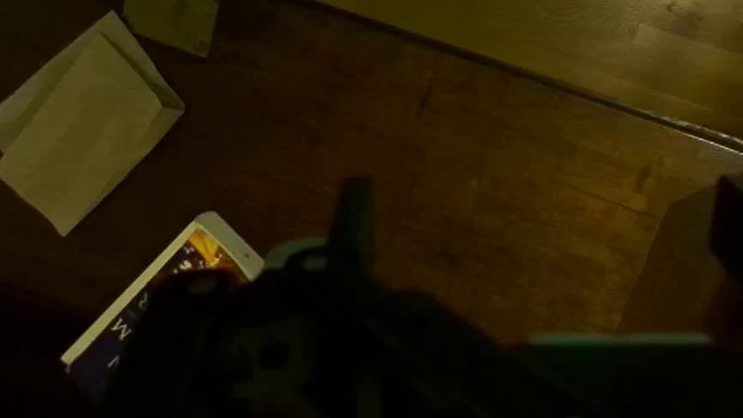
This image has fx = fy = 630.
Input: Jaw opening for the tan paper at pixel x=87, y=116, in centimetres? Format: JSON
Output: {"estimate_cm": 11.5}
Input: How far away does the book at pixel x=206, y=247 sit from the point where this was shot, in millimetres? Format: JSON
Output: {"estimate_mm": 520}
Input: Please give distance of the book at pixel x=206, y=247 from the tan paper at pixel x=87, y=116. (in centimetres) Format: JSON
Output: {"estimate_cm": 15.4}
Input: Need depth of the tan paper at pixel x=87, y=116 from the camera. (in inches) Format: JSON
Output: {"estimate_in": 21.3}
